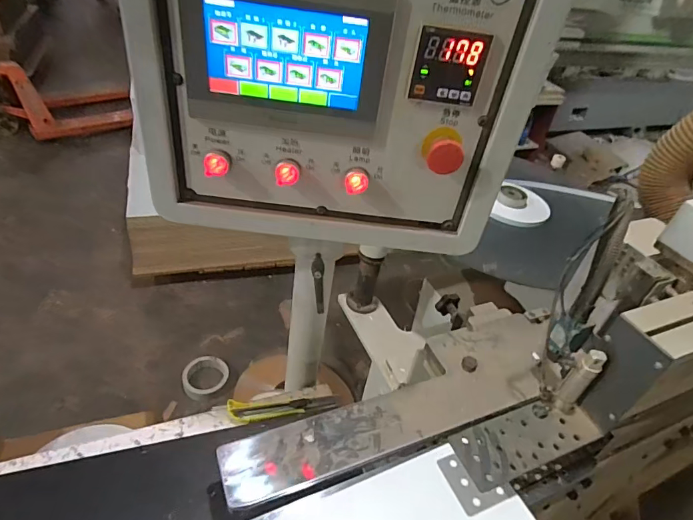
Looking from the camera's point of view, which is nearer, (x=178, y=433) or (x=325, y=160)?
(x=325, y=160)

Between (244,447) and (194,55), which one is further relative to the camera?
(244,447)

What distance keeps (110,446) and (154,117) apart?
1.696ft

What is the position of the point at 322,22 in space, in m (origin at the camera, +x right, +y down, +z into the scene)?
(-0.023, -0.224, 0.415)

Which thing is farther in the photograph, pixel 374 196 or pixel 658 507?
pixel 658 507

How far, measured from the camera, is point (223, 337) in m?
1.88

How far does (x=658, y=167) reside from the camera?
100.0 centimetres

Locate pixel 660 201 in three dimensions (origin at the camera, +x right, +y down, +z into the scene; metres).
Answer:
(0.729, -0.136, 1.023)

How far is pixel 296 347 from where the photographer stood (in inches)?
30.26

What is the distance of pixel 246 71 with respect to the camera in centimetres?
44.3

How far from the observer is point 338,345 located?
5.720 ft

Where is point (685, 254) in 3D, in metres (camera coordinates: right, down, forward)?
(0.524, -0.009, 0.681)

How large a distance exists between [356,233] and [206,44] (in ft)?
0.92

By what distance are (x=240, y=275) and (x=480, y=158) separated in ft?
5.74

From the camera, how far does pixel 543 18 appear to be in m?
0.41

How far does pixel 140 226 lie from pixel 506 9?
5.728 ft

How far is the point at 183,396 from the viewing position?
1.68 m

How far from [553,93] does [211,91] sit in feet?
8.07

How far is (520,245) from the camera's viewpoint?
52.01 inches

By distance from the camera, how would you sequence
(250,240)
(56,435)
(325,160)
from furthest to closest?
(250,240) → (56,435) → (325,160)

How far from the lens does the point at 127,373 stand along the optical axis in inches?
67.10

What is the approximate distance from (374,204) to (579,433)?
1.486 ft

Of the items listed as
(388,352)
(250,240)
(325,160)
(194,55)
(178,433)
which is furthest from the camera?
(250,240)
